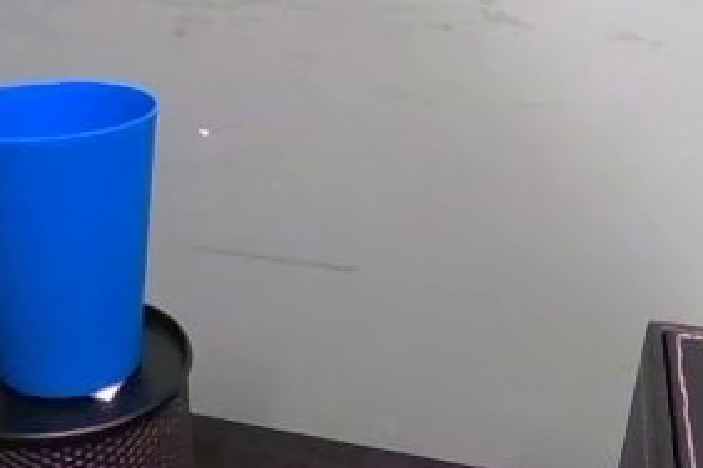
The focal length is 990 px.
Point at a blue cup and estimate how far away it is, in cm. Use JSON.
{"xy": [43, 163], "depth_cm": 24.8}
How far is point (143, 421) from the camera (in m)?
0.280
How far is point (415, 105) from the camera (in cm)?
62.5
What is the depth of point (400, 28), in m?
0.607
